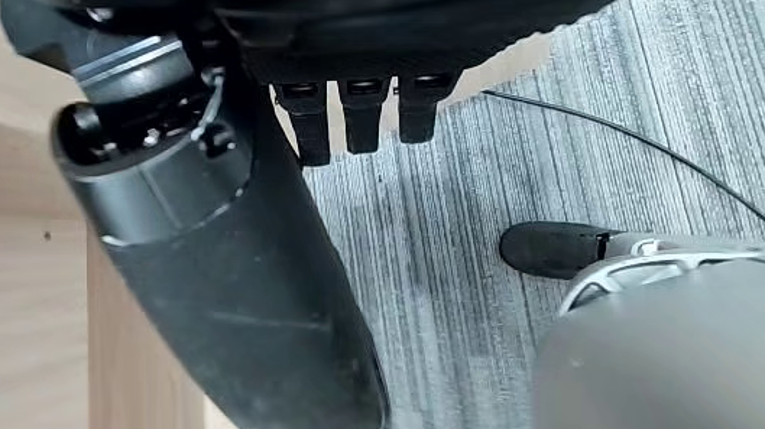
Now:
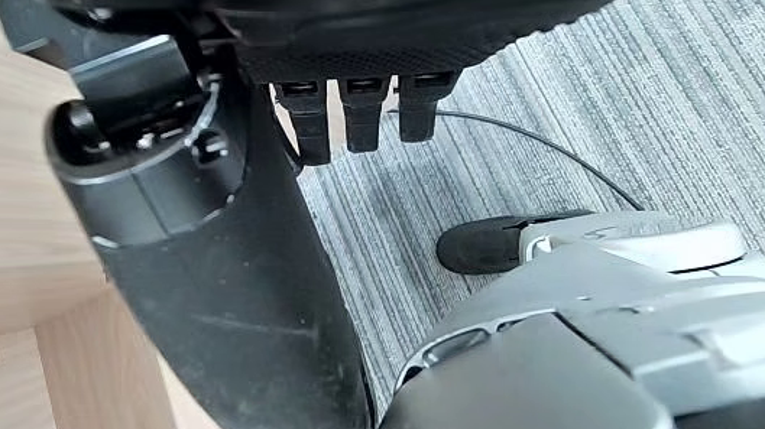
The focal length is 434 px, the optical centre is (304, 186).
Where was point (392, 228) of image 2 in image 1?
[457, 210]
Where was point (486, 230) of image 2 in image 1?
[558, 231]
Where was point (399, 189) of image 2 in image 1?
[475, 173]
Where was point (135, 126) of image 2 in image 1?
on the gripper
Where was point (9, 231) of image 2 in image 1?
hidden
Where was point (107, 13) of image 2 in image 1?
on the gripper
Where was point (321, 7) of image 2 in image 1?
on the gripper
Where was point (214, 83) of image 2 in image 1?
on the gripper
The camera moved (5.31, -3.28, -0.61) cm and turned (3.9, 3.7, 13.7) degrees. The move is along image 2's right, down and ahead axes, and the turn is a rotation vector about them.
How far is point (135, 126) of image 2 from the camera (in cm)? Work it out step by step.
Match in image 1: it moves with the camera, so can't triangulate
Depth by eye ≈ 6.1 cm
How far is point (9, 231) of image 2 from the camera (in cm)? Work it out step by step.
Match in image 1: hidden, so can't triangulate
Depth by eye ≈ 34.0 cm
